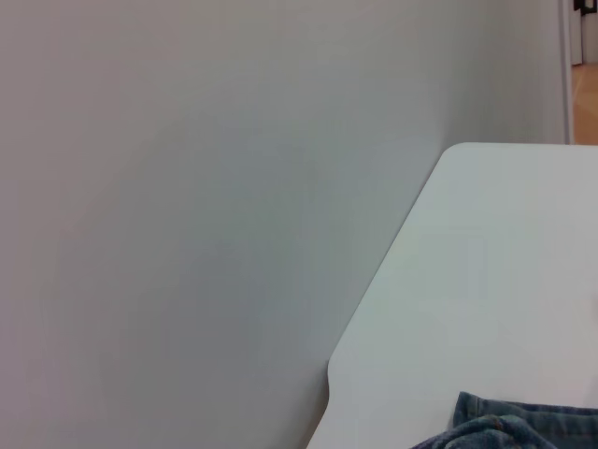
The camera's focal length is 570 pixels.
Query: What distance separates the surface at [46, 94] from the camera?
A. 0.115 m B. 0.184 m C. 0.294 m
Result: C. 0.294 m
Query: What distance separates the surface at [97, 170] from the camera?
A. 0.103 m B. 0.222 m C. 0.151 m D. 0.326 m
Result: D. 0.326 m
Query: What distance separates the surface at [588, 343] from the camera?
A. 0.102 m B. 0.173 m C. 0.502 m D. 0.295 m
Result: C. 0.502 m
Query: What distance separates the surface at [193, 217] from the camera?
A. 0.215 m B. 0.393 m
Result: B. 0.393 m
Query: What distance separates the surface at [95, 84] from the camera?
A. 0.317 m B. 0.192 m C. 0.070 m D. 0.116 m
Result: A. 0.317 m
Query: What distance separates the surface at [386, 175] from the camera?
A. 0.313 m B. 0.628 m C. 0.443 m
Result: B. 0.628 m
